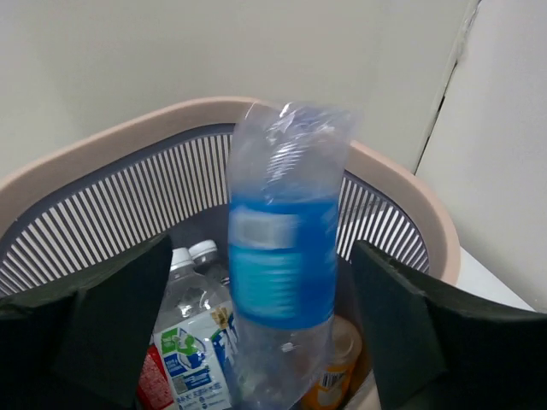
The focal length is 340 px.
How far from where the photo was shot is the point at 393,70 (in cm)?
49.7

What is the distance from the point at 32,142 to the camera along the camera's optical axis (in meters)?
0.343

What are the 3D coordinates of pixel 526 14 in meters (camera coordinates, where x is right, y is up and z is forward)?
(0.331, 0.253, 0.435)

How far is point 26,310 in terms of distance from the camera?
0.066 meters

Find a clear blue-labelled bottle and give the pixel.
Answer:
(283, 272)

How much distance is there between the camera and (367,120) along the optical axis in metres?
0.541

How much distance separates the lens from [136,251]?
120mm

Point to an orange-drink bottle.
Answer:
(338, 367)

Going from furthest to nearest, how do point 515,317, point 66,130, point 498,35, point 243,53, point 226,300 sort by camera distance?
point 498,35
point 243,53
point 66,130
point 226,300
point 515,317

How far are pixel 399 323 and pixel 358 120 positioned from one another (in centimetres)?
47.7

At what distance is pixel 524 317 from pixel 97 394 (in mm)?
102

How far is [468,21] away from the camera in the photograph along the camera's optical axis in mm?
498

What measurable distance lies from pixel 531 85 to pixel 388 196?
375 mm

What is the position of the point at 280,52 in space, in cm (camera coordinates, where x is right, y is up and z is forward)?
(0.9, 18.8, 40.2)

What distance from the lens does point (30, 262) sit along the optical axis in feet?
0.726

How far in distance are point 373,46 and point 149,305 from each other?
0.454 m

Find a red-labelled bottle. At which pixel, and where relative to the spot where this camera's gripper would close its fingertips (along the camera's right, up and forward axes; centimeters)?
(152,380), offset (-9.2, -12.3, 12.0)

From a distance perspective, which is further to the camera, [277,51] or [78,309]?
[277,51]

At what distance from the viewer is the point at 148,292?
124 mm

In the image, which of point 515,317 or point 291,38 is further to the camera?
point 291,38
